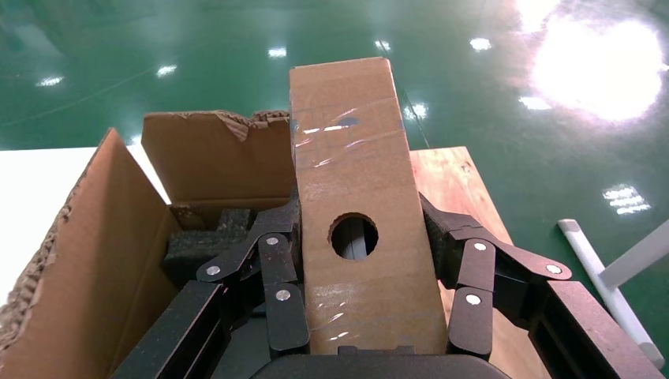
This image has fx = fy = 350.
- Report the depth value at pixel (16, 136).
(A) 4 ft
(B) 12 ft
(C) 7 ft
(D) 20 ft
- A
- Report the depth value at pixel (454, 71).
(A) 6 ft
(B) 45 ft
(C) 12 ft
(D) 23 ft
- A
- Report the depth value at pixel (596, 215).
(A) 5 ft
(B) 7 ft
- A
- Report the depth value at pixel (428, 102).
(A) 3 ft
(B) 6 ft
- B
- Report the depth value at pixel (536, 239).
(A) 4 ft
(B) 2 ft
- A
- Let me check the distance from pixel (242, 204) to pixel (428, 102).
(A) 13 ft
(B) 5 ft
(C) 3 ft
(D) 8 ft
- B
